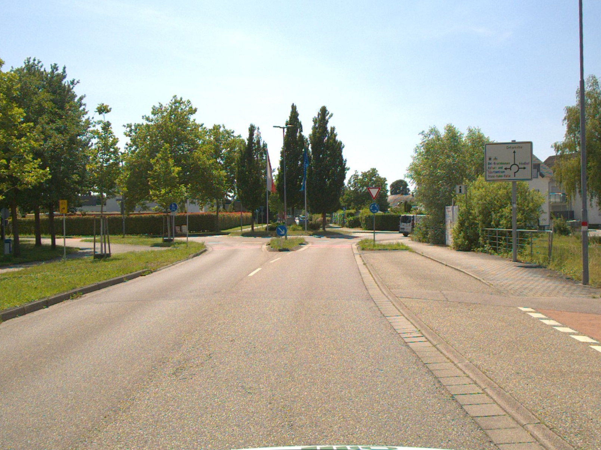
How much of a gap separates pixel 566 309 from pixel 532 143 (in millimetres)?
9625

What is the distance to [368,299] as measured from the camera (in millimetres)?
12244

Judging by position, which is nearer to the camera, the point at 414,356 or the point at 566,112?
the point at 414,356

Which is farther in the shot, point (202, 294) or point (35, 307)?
point (202, 294)

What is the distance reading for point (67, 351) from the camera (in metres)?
7.62

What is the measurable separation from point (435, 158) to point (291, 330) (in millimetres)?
29772

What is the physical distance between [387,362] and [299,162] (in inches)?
2312

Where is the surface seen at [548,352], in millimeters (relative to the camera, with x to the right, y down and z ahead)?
(3017, 1479, 7296)

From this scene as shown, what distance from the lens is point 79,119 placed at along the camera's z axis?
37.6 meters

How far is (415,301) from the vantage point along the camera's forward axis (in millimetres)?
11653

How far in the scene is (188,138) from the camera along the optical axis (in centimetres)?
6692

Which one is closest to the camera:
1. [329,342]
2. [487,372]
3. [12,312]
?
[487,372]

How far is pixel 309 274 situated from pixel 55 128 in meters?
23.3

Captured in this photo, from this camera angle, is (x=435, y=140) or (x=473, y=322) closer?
(x=473, y=322)

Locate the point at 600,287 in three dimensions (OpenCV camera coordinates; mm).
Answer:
(6939, 1381, 13865)

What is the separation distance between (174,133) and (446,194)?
137 ft

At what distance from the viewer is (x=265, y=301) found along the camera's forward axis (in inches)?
457

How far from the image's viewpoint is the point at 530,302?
39.2 ft

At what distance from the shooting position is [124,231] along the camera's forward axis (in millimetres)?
61526

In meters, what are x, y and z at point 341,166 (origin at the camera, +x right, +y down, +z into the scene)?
(3.89, -5.30, 57.63)

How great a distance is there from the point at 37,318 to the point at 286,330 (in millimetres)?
4617

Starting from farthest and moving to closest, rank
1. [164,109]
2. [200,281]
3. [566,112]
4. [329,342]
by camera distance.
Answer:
1. [164,109]
2. [566,112]
3. [200,281]
4. [329,342]

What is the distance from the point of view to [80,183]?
38.9 meters
